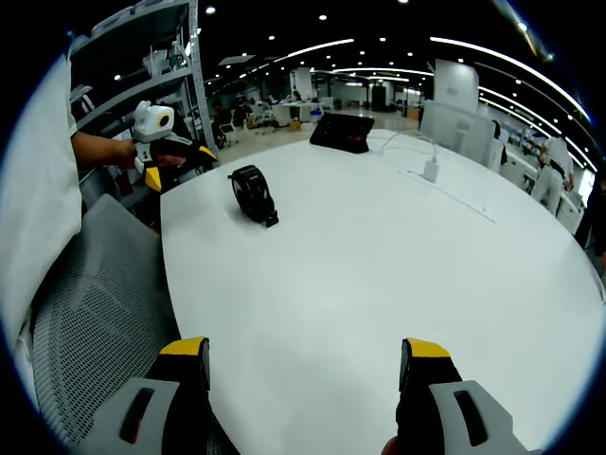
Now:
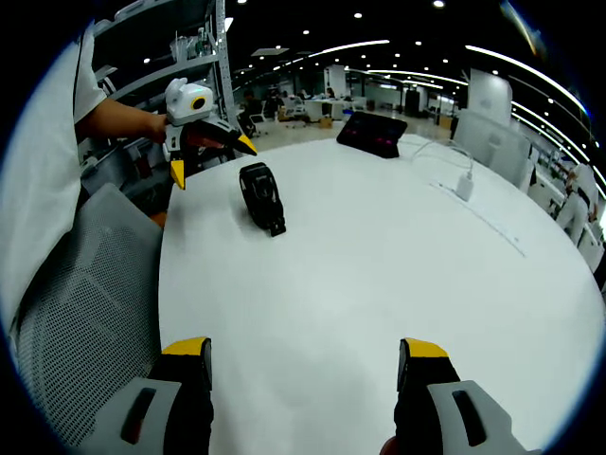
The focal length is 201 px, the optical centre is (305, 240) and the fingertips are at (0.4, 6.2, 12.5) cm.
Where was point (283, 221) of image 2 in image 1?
[276, 213]
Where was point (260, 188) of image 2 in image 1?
[254, 186]
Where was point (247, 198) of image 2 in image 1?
[241, 197]
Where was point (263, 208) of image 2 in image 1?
[256, 204]
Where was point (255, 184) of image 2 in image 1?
[248, 183]
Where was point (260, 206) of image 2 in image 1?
[254, 203]
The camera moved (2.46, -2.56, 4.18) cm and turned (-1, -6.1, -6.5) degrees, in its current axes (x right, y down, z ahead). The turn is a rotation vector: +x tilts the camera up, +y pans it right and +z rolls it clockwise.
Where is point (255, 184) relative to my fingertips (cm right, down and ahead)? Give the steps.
Match in image 1: (248, 183)
Lens distortion: small
With the camera's turn undone = (248, 183) rotated by (1, 6.1, 6.5) degrees = (277, 176)
Parallax in x = 277 - 255 = 22 px
Pixels from centre = 277 - 305 = -28 px
Depth = (focal length * move right - pixels from centre * move ahead) / parallax = (201 * 2.46 - (-28) * 4.18) / 22 = (494.46 - (-117.04)) / 22 = 611.5 / 22 = 27.8 cm
Right of the camera: about -7.3 cm
Down from the camera: about -8.1 cm
From the fingertips = (right, down, depth) - fingertips = (-7.3, -8.1, 27.8) - (0.4, 6.2, 12.5) = (-7.7, -14.3, 15.3) cm
If I closed now, would that point be between the fingertips? no
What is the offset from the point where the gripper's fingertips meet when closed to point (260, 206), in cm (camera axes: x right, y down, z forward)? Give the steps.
Match in image 1: (254, 203)
Lens distortion: small
With the camera's turn undone = (254, 203) rotated by (1, 6.1, 6.5) degrees = (281, 196)
Parallax in x = 281 - 260 = 21 px
Pixels from centre = 281 - 305 = -24 px
Depth = (focal length * move right - pixels from centre * move ahead) / parallax = (201 * 2.46 - (-24) * 4.18) / 21 = (494.46 - (-100.32)) / 21 = 594.78 / 21 = 28.3 cm
Right of the camera = (x - centre x) * depth / focal length = (260 - 305) * 28.3 / 201 = -6.3 cm
Down from the camera = (y - centre y) * depth / focal length = (206 - 240) * 28.3 / 201 = -4.8 cm
From the fingertips = (right, down, depth) - fingertips = (-6.3, -4.8, 28.3) - (0.4, 6.2, 12.5) = (-6.7, -11.0, 15.8) cm
If I closed now, would that point be between the fingertips? no
